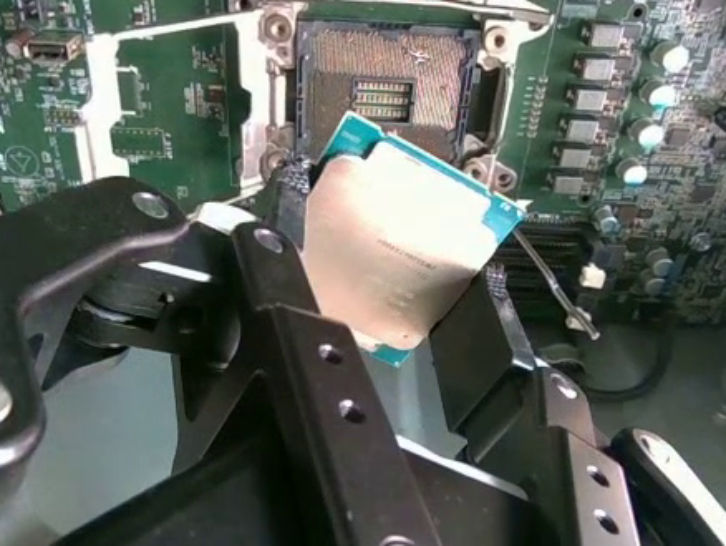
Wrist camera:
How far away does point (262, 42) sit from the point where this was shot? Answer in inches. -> Roughly 8.3 inches from the viewpoint.
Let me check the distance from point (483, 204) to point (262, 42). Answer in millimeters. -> About 107 millimeters apart.
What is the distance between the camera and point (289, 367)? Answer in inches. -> 3.2 inches.
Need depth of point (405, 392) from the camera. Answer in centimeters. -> It's roughly 24.5 centimeters from the lens.
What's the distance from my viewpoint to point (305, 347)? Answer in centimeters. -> Estimated at 8.5 centimeters.
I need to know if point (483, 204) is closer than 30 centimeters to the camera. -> yes
